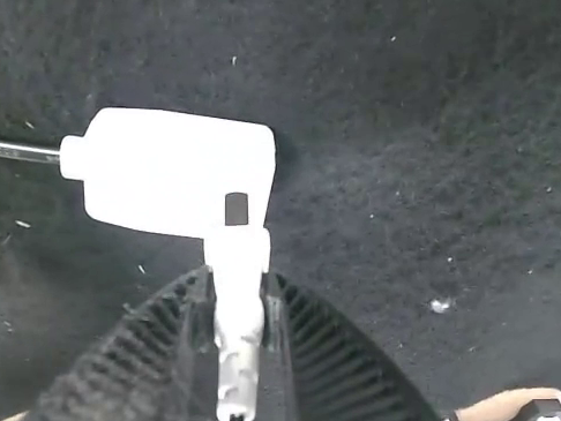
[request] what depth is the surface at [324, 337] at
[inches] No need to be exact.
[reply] Approximately 4 in.
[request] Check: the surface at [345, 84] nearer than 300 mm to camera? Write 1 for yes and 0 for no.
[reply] 1
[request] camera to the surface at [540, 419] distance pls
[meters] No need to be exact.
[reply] Approximately 0.24 m.
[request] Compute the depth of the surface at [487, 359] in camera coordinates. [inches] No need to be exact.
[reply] Approximately 9 in.
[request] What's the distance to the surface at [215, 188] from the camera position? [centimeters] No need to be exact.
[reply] Approximately 14 cm.
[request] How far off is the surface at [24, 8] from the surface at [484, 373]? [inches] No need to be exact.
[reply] Approximately 8 in.
